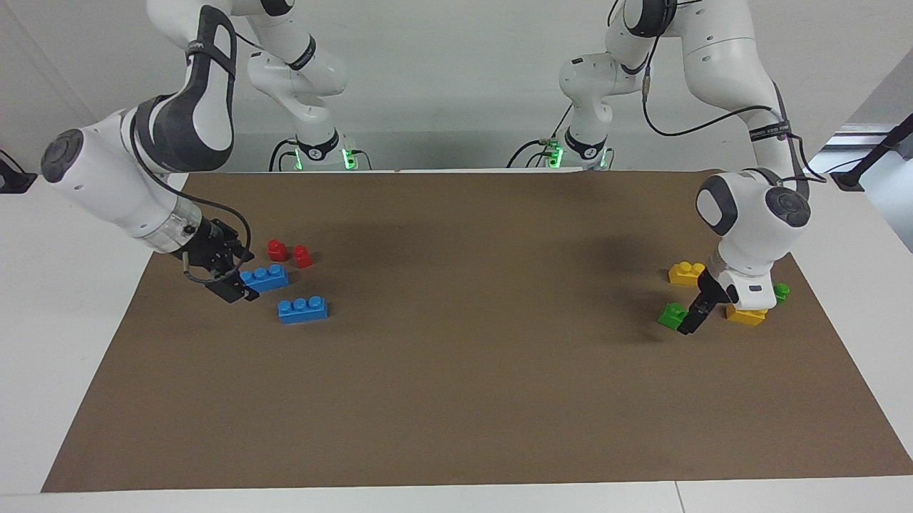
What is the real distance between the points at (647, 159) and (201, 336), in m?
1.960
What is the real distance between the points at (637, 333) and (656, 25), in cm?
61.5
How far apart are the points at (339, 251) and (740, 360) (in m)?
0.932
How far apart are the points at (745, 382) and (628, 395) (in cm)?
24.9
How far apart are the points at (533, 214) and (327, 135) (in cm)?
63.0
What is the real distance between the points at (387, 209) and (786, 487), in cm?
102.0
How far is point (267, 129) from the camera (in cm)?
185.0
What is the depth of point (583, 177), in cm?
123.7
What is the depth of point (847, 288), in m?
1.050
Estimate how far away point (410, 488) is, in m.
0.777
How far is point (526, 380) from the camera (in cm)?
89.6
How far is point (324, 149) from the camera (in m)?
1.280
